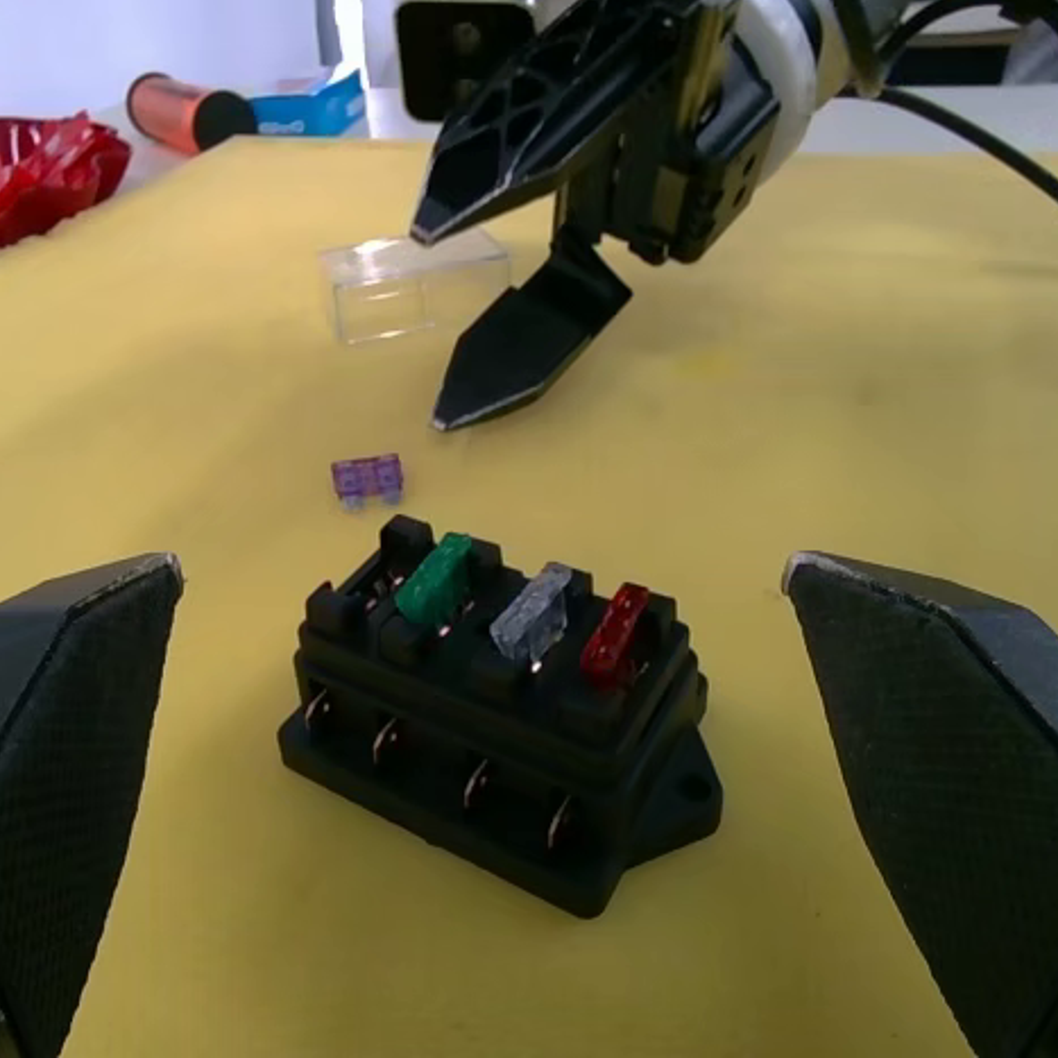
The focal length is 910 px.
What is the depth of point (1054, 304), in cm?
28.6
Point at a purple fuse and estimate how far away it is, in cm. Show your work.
Location: (365, 476)
Opposite edges: (334, 486), (401, 477)
Size in pixels = √((401 − 334)² + (486 − 477)²) = 68 px
Real size ≈ 1.8 cm
Distance = focal length × real size / size in pixels = 910 × 1.8 / 68 = 24.1 cm
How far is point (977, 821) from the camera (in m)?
0.070
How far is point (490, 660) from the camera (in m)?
0.140
